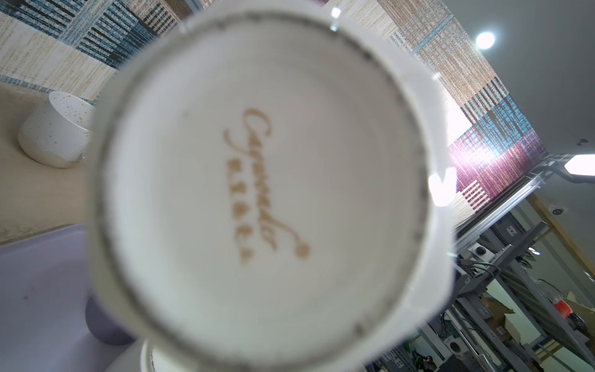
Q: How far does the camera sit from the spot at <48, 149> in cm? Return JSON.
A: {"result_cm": 33.6}
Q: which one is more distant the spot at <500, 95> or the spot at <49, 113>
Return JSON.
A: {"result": "spot at <500, 95>"}
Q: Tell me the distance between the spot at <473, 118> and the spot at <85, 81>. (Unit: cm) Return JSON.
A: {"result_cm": 111.2}
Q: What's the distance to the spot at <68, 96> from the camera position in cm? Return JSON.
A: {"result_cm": 36.7}
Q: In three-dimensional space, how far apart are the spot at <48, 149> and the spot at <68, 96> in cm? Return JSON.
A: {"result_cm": 9.7}
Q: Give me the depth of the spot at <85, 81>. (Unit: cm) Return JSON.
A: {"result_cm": 53.8}
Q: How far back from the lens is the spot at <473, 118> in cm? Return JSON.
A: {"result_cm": 64.8}
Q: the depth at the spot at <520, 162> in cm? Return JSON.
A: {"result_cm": 66.0}
